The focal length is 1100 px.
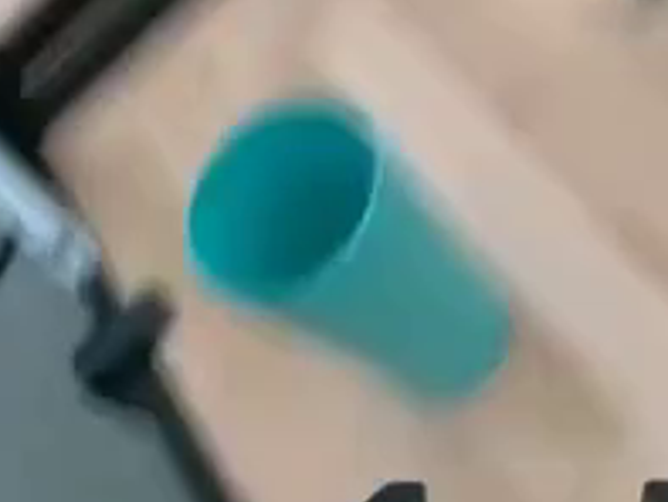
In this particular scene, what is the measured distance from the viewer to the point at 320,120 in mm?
387

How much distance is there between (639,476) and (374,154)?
154mm

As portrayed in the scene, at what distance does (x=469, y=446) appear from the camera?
1.433 ft

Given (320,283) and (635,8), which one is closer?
(320,283)

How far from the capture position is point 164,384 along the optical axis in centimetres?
53.7

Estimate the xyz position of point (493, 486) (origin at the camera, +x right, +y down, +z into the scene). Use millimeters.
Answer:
(64, 93, 424)

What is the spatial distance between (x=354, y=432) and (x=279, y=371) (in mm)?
53

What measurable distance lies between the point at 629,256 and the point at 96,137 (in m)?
0.329

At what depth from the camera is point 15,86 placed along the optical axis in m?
0.661

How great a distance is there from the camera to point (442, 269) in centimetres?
39.5

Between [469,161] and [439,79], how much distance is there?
0.051m

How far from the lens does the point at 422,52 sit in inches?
21.16

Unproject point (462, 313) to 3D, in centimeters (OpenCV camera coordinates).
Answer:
(5.0, 2.4, 41.4)

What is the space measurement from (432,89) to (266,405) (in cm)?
16.7

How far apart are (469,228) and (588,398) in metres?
0.099

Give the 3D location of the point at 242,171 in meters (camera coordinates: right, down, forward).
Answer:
(-0.031, -0.028, 0.398)

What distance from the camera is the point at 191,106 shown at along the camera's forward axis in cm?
60.8

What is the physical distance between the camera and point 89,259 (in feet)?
1.947

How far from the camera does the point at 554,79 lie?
0.489 metres
